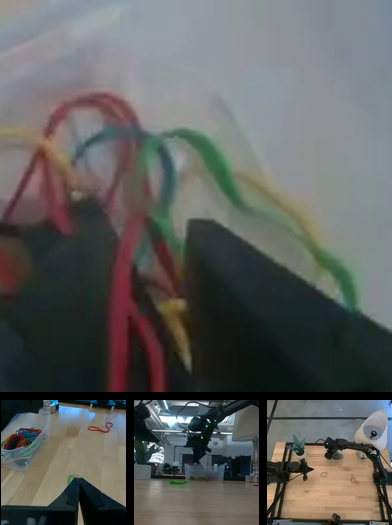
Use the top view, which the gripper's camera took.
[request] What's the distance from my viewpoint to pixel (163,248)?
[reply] 18.4 cm
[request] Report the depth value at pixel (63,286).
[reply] 8.0 cm
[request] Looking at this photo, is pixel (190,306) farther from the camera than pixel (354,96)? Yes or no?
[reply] No
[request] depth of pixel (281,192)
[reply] 21.2 cm
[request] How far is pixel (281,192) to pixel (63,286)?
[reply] 13.8 cm
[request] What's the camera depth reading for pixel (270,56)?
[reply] 21.4 cm
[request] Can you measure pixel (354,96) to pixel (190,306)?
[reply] 13.6 cm
